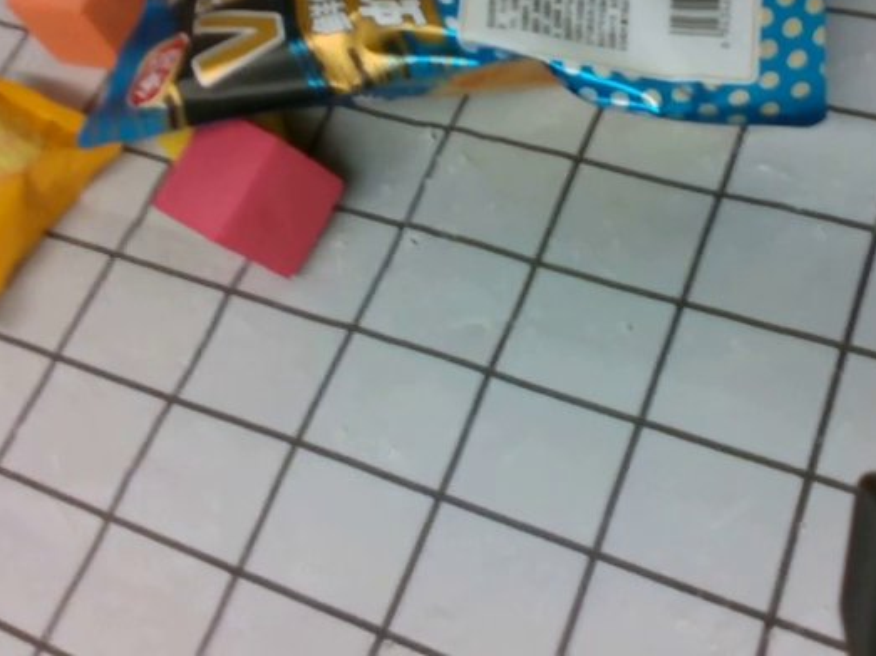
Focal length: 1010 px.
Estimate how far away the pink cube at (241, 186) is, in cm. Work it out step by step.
Physical size ≈ 4.7 cm
Opposite edges: (183, 153), (320, 231)
Size in the image = √((320 − 183)² + (231 − 153)²) = 158 px
Depth = focal length × physical size ÷ size in the image = 1010 × 4.7 ÷ 158 = 30.0 cm
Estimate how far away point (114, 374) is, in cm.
32.6
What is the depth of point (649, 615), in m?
0.264
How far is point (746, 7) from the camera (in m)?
0.297
